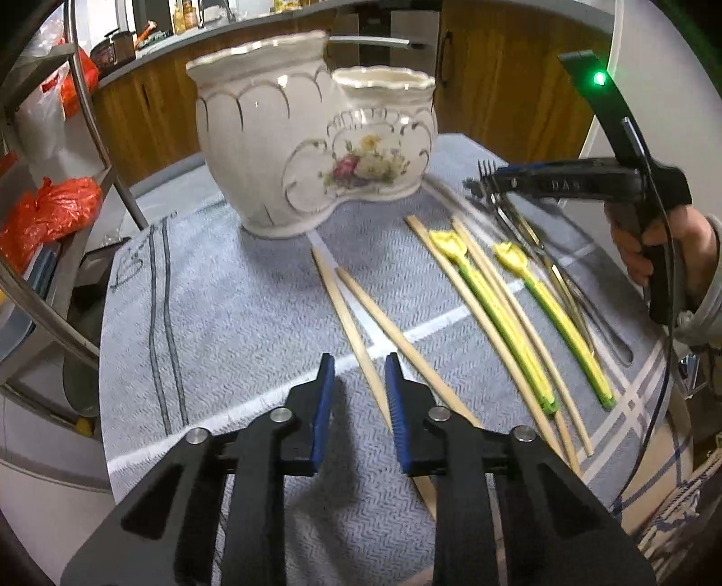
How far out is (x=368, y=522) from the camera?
0.092 metres

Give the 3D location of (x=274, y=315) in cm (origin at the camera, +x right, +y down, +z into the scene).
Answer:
(-4.7, 1.1, 15.4)

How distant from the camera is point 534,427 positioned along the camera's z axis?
0.364ft

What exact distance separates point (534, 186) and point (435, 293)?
0.105 metres

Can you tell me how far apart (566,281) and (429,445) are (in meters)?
0.172

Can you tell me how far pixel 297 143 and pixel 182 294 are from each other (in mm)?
122

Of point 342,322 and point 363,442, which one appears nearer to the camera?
point 363,442

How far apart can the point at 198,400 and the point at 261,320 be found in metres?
0.059

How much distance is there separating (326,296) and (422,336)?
0.194 ft

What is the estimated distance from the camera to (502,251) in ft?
0.580

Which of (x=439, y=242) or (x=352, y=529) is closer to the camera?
(x=352, y=529)

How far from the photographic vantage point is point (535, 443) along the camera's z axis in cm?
5.9

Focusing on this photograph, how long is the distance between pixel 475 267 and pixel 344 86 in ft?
0.478

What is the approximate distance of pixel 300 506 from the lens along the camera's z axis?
0.096 meters

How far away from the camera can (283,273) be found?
0.564ft

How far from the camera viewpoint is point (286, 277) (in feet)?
0.559

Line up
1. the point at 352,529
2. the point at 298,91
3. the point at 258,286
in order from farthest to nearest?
the point at 258,286, the point at 298,91, the point at 352,529

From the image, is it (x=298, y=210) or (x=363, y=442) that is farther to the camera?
(x=298, y=210)

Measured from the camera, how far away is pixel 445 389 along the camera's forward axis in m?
0.127

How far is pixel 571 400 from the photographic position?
11.3cm

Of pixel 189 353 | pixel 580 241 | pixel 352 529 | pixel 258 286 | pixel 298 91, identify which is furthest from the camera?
pixel 580 241

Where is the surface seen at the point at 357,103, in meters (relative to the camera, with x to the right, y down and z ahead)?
(0.000, -0.120, 0.143)

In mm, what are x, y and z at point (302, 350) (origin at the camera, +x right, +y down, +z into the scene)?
(-29, 28, 141)
